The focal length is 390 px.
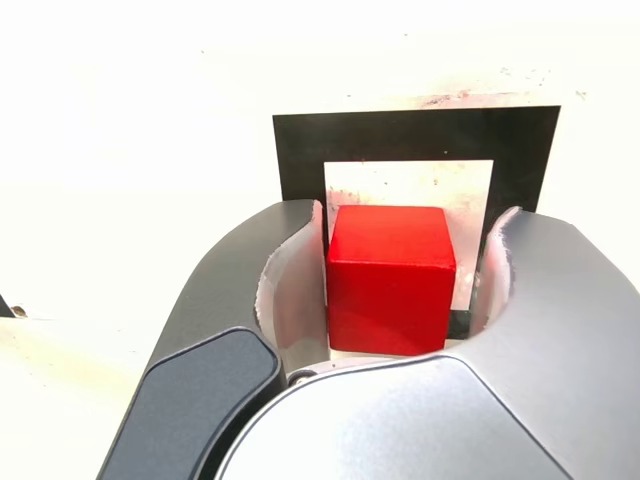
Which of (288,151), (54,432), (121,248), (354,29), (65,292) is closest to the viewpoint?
(354,29)

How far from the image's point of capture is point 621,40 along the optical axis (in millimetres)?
115

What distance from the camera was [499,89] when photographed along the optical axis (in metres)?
0.127

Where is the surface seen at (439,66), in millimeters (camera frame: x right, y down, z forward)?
(40, -57, 126)

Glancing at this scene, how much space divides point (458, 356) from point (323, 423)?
24 millimetres

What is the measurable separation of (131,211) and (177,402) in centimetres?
13.2

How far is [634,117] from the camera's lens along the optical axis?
0.126 m

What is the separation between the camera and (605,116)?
12.7cm

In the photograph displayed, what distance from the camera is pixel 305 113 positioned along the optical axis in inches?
5.53

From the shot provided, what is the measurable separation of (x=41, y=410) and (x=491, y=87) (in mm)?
340

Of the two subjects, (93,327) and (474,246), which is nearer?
(474,246)

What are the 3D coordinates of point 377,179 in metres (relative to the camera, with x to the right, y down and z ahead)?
(0.023, -0.023, 0.149)

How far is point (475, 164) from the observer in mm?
141

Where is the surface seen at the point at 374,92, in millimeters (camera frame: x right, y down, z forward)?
(20, -51, 133)

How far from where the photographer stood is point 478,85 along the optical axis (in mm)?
127

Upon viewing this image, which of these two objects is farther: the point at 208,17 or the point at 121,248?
the point at 121,248

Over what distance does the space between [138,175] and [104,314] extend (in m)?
0.093

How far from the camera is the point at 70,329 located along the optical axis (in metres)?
0.224

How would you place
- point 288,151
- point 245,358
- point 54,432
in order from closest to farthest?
point 245,358 < point 288,151 < point 54,432

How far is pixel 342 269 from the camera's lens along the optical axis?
12.2cm

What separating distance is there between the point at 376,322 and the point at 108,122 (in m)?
0.128

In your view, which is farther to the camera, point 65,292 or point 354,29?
point 65,292

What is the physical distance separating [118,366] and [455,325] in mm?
196
